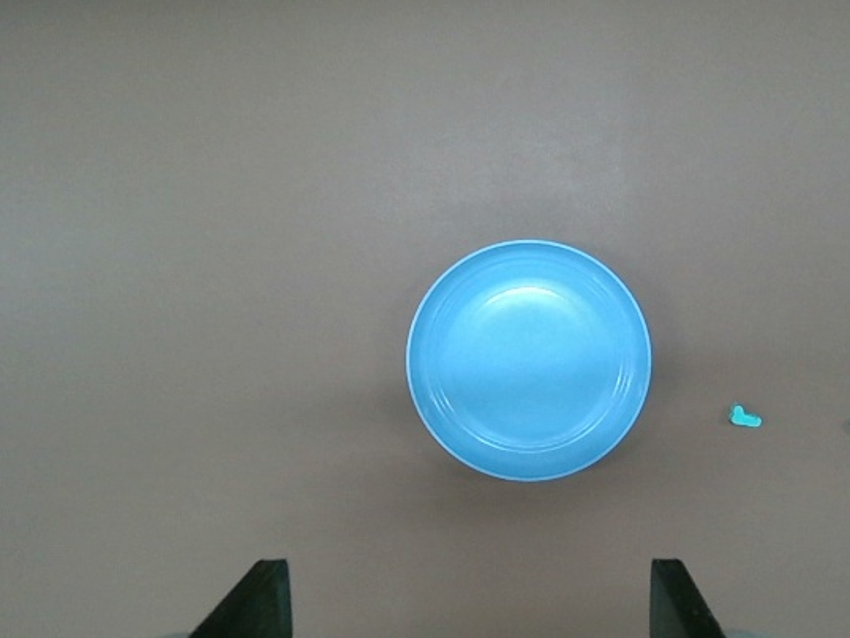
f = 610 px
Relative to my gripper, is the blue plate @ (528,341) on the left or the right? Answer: It's right for the blue plate @ (528,341).
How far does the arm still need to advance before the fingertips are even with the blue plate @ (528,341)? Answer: About 35.2 centimeters, forward only.
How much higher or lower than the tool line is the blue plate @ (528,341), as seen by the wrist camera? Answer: Looks like 3.1 centimeters up.
